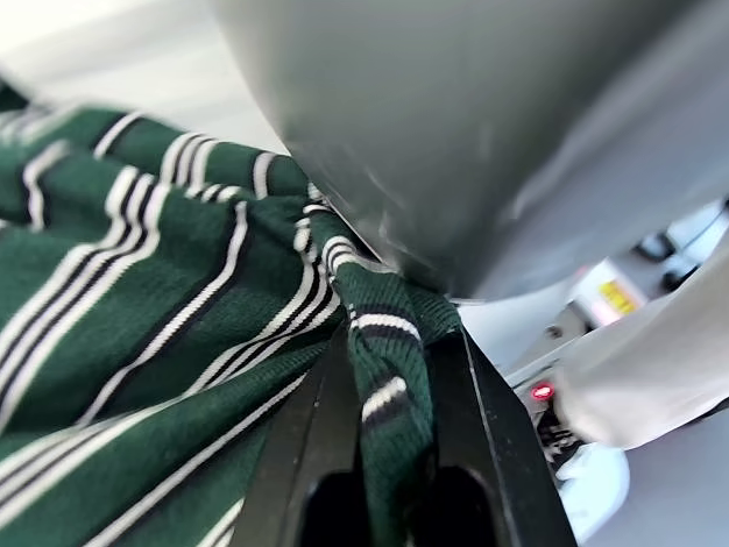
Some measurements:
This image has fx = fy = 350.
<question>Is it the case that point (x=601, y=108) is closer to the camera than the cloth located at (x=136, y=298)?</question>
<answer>yes</answer>
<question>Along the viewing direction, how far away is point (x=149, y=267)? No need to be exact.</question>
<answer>9 cm</answer>
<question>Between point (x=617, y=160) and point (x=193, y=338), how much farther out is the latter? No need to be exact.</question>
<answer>2 cm</answer>
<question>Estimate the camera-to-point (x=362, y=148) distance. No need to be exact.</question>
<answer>8 cm</answer>
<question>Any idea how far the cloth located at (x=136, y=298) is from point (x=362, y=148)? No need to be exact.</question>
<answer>6 cm</answer>
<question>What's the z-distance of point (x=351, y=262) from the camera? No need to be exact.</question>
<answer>8 cm</answer>
